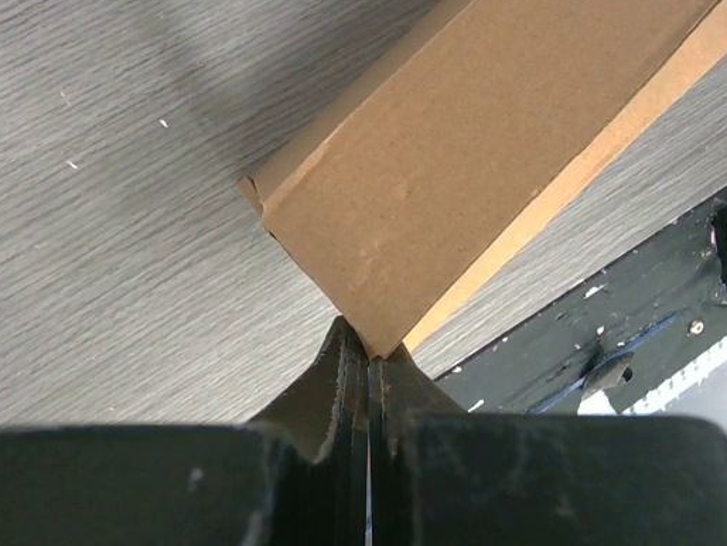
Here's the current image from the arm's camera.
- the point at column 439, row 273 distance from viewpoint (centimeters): 14
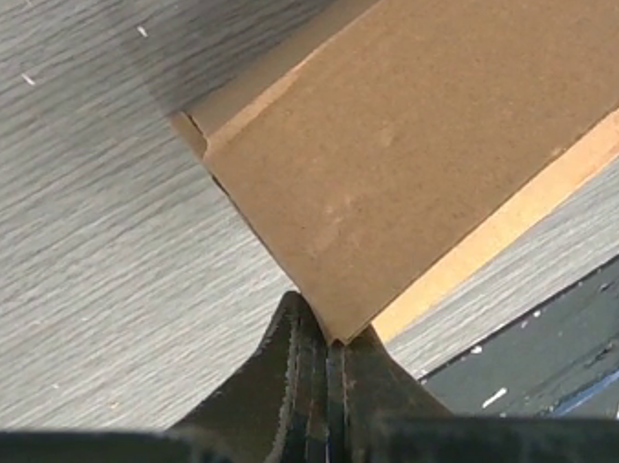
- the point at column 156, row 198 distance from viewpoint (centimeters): 23
